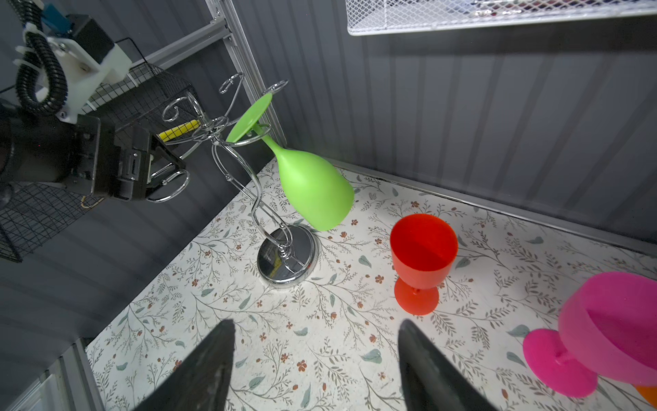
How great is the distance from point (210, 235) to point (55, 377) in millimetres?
416

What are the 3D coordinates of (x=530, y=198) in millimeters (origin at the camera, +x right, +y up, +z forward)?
(434, 4, 465)

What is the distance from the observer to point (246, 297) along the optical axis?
507mm

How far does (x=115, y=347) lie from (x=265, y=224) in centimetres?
41.2

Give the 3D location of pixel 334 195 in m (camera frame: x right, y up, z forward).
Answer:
(0.021, 0.005, 0.273)

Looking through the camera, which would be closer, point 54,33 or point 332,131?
point 54,33

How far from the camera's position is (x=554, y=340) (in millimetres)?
333

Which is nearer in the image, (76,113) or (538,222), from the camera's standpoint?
(76,113)

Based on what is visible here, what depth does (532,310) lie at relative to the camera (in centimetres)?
36.1

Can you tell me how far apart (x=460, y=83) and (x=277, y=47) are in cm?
43.4

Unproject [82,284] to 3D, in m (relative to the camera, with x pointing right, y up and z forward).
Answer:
(-0.543, -0.183, 0.533)

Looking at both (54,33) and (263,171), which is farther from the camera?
(263,171)

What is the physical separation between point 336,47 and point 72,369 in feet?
2.883

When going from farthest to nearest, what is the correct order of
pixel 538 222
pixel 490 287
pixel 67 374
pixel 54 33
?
pixel 67 374 > pixel 538 222 > pixel 490 287 > pixel 54 33

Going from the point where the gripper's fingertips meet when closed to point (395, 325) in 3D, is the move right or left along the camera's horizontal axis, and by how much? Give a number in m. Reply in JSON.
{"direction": "right", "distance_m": 0.137}

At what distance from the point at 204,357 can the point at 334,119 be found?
0.629 metres

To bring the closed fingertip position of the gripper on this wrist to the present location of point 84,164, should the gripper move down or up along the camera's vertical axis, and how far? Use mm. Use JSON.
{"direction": "up", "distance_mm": 80}

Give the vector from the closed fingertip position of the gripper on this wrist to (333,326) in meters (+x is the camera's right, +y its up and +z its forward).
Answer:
(0.032, -0.167, 0.330)

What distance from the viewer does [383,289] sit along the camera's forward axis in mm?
441

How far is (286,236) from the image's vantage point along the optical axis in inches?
21.71

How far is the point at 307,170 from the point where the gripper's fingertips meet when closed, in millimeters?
186

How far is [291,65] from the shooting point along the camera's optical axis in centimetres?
60.2

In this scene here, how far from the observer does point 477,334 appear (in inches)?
14.21

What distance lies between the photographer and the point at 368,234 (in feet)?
1.725

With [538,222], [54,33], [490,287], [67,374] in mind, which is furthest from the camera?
[67,374]

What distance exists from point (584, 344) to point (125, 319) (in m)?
0.803

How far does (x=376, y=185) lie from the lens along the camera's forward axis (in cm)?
61.0
